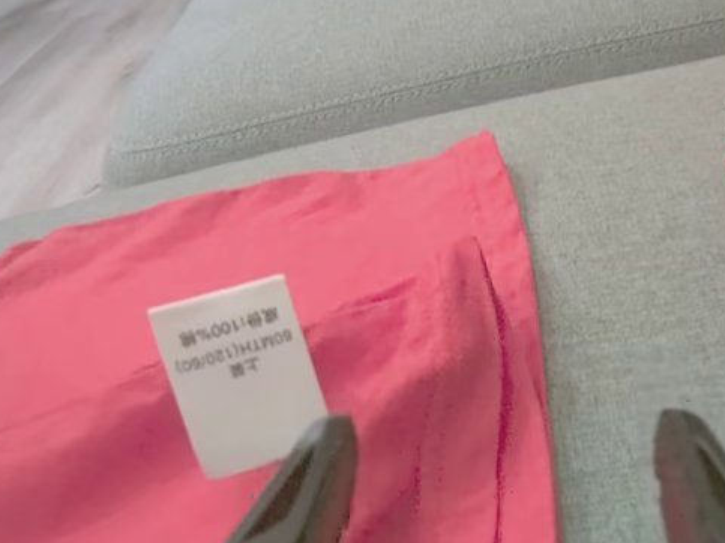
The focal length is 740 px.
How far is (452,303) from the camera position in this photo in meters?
0.170

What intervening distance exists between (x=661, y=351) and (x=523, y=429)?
0.045 m

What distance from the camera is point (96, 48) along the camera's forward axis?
2309mm

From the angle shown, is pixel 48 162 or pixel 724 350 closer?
pixel 724 350

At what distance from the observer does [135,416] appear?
18.1cm

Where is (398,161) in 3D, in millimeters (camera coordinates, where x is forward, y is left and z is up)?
(319, -16, 46)

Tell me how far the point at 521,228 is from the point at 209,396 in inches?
4.78

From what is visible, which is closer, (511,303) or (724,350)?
(724,350)

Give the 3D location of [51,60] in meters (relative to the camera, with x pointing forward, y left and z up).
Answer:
(2.349, 0.860, 0.582)

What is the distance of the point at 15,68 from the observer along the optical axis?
2403mm

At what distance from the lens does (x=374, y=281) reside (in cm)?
23.0

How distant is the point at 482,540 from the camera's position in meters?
0.136

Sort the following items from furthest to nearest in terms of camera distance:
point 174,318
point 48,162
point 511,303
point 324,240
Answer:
point 48,162 → point 324,240 → point 511,303 → point 174,318

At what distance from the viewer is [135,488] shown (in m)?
0.176

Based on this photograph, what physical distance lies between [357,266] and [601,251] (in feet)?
0.252

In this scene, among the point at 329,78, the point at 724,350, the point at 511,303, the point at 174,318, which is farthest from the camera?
the point at 329,78

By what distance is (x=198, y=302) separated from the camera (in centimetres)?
14.4

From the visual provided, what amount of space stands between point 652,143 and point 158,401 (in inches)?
7.63

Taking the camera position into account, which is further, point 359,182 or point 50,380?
point 359,182

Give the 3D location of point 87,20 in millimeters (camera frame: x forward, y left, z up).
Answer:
(2668, 861, 792)

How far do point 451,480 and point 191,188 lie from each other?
0.244 meters

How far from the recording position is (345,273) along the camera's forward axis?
0.783 ft

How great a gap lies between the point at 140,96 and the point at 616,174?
435 mm
